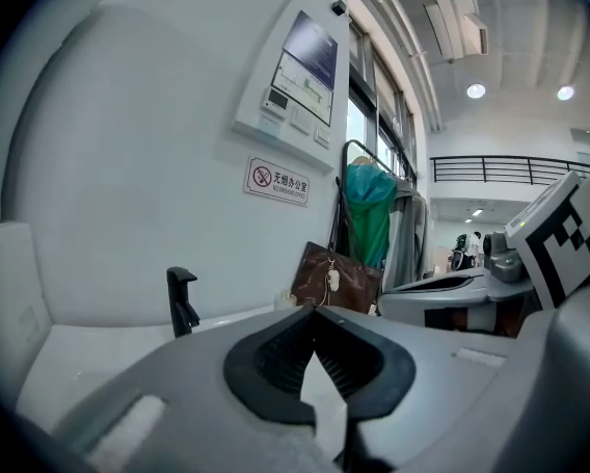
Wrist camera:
**Question:** If you measured straight from the bottle at column 286, row 300 to pixel column 422, row 153 with a ruler, what would you get?
Options: 430.9cm | 215.2cm | 304.5cm
**Answer:** 430.9cm

**Question:** What's the z-distance of the bottle at column 286, row 300 from the camera?
Options: 43.3cm | 72.9cm | 122.8cm | 206.9cm
**Answer:** 43.3cm

**Question:** Is pixel column 428, row 242 more distant from the camera than 50cm?
Options: No | Yes
**Answer:** Yes

**Question:** Report the point-to-point distance between pixel column 331, row 166 and pixel column 258, row 112.
Options: 34.3cm | 52.2cm
**Answer:** 34.3cm

**Question:** Does pixel column 331, row 166 appear deeper in the image than pixel column 258, row 112?
Options: Yes | No
**Answer:** Yes

